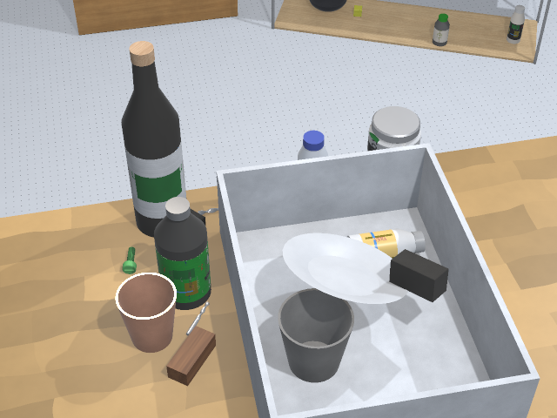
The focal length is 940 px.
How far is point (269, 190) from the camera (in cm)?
130.4
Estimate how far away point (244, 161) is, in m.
2.641
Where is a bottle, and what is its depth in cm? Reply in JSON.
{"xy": [184, 253], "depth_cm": 117.6}
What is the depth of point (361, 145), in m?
2.689
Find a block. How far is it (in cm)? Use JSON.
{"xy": [419, 275], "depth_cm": 114.7}
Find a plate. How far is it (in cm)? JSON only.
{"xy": [342, 267], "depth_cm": 121.0}
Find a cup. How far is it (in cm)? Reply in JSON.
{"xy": [315, 328], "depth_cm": 119.6}
